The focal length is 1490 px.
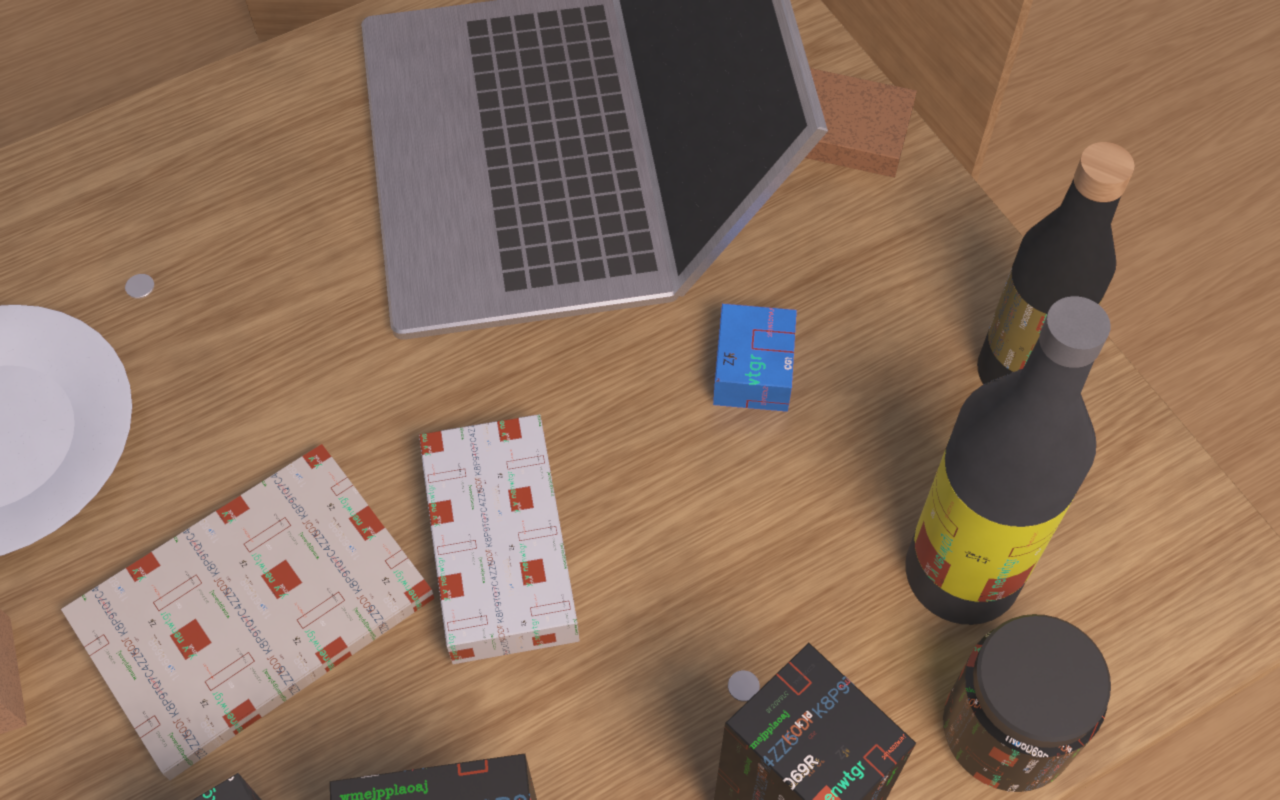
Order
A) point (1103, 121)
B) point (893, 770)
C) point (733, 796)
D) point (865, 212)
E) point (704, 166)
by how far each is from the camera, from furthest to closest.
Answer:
point (1103, 121), point (865, 212), point (704, 166), point (733, 796), point (893, 770)

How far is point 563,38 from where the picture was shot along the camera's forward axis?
1.191 metres

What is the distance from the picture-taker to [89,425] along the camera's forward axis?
1023 millimetres

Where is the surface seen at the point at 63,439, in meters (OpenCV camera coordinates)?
(-0.395, 0.027, 1.024)

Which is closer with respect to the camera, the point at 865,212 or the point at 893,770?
the point at 893,770

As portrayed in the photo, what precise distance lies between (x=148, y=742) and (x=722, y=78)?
22.68 inches

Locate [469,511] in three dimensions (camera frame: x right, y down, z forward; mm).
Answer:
(-110, 72, 962)

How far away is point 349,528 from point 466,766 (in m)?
0.283

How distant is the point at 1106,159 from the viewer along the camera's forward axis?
2.794 feet

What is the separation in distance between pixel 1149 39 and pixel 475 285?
139.3 centimetres

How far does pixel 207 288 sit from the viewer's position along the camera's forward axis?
1.089 metres

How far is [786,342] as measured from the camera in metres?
1.023

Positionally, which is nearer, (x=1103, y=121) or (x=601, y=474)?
(x=601, y=474)

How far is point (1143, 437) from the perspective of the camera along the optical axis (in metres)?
1.025

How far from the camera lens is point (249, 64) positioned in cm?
119.5

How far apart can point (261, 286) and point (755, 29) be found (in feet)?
1.312

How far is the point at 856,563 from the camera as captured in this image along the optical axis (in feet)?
3.214
